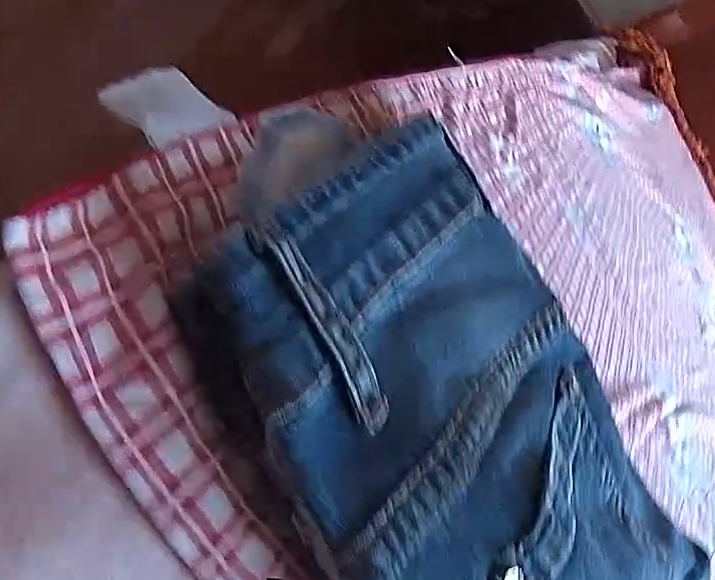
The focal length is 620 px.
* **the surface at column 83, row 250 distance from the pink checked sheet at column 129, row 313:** 0.7 inches
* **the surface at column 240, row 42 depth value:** 42.7 inches
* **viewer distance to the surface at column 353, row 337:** 5.8 inches
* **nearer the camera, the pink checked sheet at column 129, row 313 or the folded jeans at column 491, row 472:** The pink checked sheet
